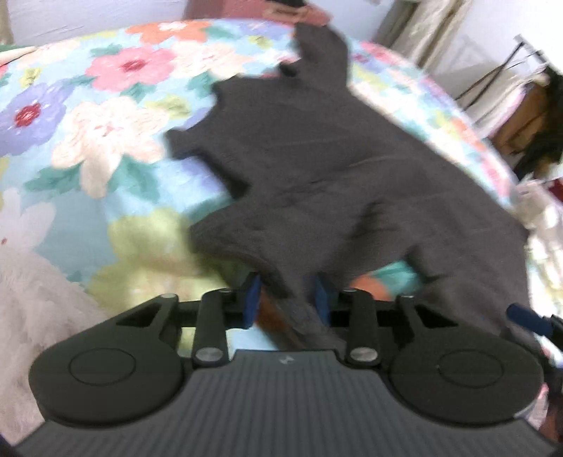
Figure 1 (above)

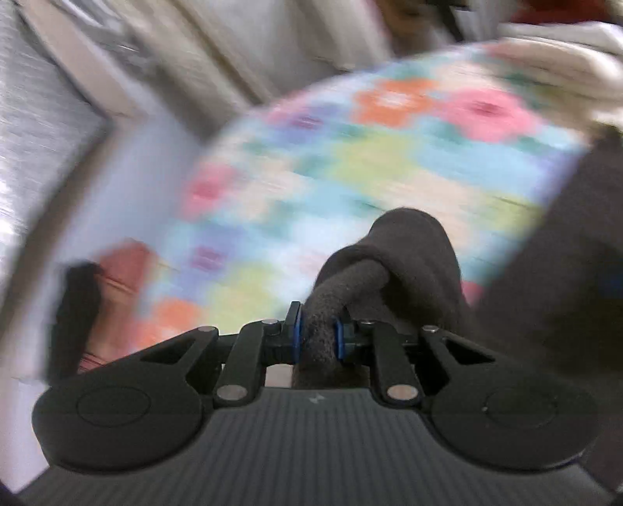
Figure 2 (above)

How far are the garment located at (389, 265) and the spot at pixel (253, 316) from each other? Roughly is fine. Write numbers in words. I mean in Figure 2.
Twenty-five centimetres
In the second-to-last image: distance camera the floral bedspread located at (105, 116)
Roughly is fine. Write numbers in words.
Twenty-five centimetres
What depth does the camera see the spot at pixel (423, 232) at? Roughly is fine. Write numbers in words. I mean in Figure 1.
Thirty-one centimetres
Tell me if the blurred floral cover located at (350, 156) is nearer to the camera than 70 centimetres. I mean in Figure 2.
Yep
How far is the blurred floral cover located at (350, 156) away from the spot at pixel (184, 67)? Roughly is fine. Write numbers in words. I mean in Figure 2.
Seventy-three centimetres
